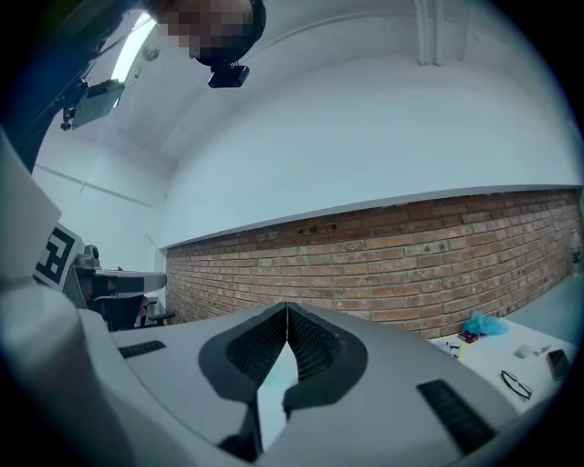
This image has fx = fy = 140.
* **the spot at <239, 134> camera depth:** 1140 millimetres
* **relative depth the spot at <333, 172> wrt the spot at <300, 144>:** -131 millimetres
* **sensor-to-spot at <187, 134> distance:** 1586 millimetres
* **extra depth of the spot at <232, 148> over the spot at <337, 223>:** 411 millimetres
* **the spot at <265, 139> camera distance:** 929 millimetres
